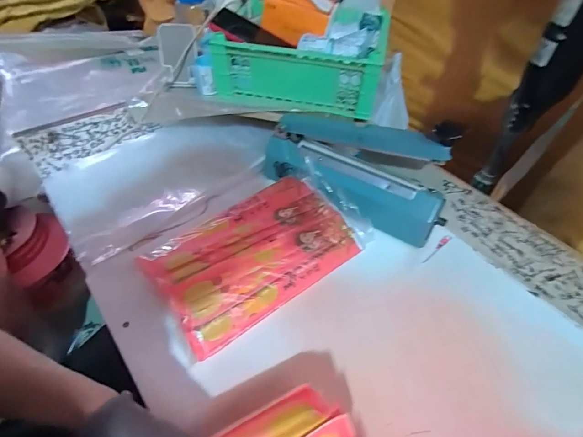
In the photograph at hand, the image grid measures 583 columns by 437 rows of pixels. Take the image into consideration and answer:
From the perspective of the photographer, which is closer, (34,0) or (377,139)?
(377,139)

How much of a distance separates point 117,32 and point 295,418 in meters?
1.661

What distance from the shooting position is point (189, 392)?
371 millimetres

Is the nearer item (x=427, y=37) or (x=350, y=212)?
(x=350, y=212)

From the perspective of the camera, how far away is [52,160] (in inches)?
22.25

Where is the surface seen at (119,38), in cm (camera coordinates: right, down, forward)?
(-74.4, -78.2, 138.3)

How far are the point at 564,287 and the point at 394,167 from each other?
0.293 meters

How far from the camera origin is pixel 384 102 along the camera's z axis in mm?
732

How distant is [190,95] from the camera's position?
598 millimetres

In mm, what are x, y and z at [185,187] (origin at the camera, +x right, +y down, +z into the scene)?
(-187, -55, 565)

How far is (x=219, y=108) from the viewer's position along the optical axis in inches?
22.81

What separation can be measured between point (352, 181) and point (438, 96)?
0.522 meters

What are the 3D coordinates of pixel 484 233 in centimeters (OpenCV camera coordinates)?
(29.9, 2.4, 49.5)

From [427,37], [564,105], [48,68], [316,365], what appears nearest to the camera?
[316,365]

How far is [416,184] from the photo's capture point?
1.605 feet

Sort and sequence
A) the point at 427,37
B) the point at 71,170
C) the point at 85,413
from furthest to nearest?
the point at 427,37 > the point at 71,170 > the point at 85,413

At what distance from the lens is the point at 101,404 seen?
27.7 centimetres

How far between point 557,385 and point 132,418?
48.7 centimetres

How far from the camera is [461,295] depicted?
0.482m

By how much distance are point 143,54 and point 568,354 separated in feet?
4.123

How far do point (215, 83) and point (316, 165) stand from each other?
0.243 m

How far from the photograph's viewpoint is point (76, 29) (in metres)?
1.396

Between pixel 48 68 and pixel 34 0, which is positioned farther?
pixel 34 0
